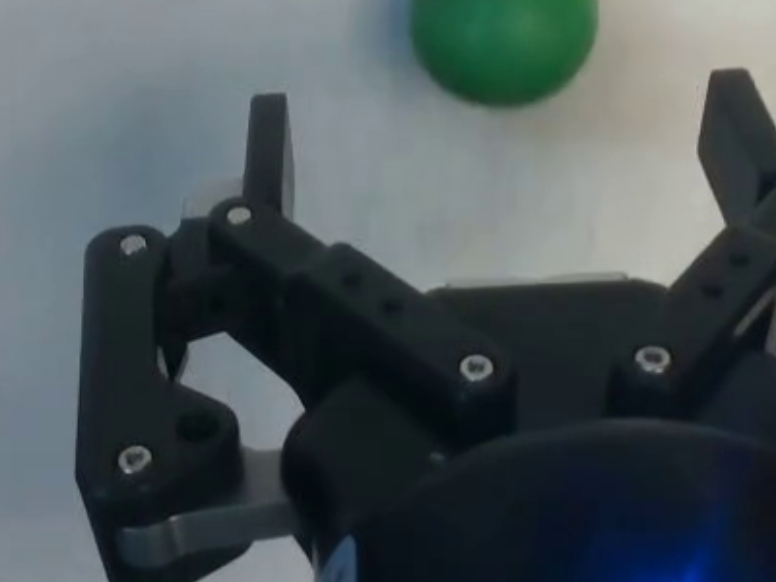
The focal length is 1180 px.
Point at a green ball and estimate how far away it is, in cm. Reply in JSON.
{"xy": [503, 0], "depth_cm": 26.0}
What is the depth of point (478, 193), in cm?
33.5
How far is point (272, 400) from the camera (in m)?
0.384
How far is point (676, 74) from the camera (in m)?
0.313
